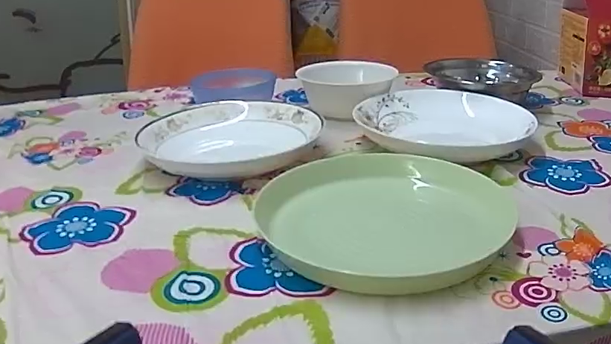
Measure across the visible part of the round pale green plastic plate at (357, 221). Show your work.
Actual size ≈ 17.8 cm
Edges: (257, 224), (516, 224)
Apparent size = 516 - 257 = 259 px
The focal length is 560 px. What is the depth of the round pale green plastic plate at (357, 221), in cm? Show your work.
Distance from the camera = focal length × actual size / apparent size = 560 × 17.8 / 259 = 38.5 cm
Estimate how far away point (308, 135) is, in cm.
52.6
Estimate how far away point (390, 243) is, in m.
0.374
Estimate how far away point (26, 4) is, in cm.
153.6
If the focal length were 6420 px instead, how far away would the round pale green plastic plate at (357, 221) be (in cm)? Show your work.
Distance from the camera = focal length × actual size / apparent size = 6420 × 17.8 / 259 = 441.2 cm
